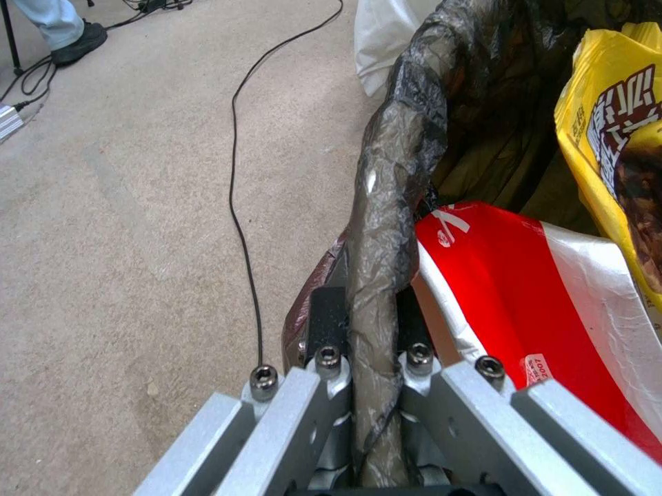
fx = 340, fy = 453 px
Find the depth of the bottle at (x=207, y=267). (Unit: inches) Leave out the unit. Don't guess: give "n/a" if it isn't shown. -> n/a
